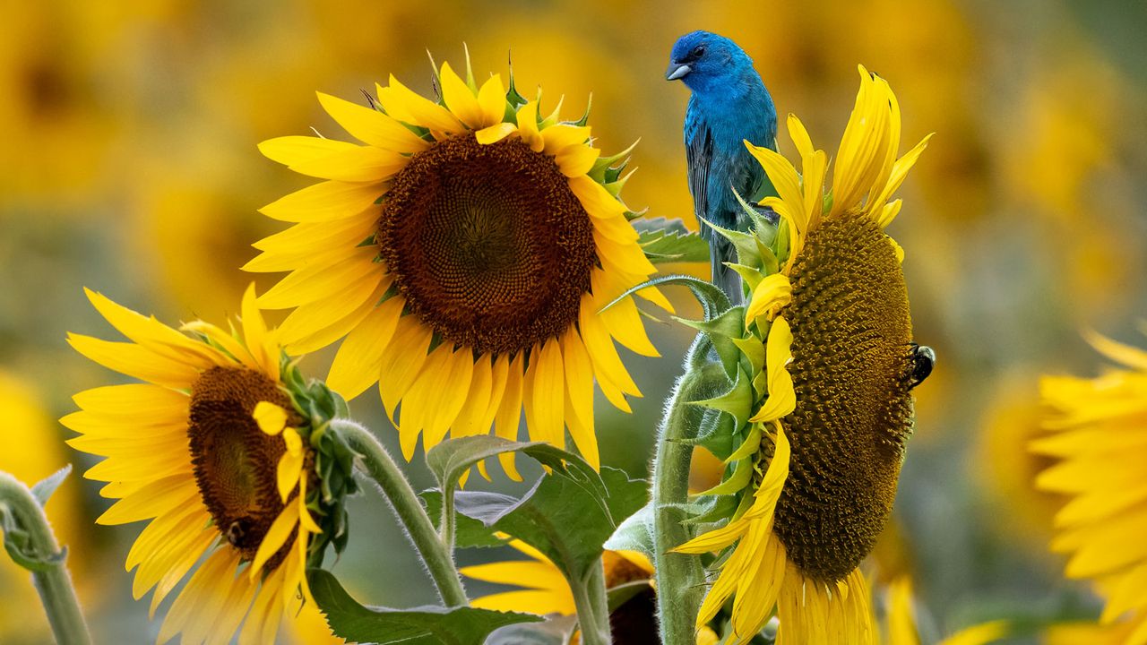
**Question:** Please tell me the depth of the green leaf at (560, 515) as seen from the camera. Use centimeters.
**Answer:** Depth: 85.3 centimeters.

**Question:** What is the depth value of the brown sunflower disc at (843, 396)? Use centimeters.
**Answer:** Around 81.3 centimeters.

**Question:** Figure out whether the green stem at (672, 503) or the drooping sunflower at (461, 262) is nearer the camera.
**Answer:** It looks like the green stem is nearer.

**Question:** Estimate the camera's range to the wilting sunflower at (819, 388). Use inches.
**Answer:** It's 31.8 inches away.

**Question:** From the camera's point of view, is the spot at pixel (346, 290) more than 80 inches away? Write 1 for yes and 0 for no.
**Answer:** 0

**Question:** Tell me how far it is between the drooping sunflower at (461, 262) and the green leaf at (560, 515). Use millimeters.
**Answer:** My estimate is 136 millimeters.

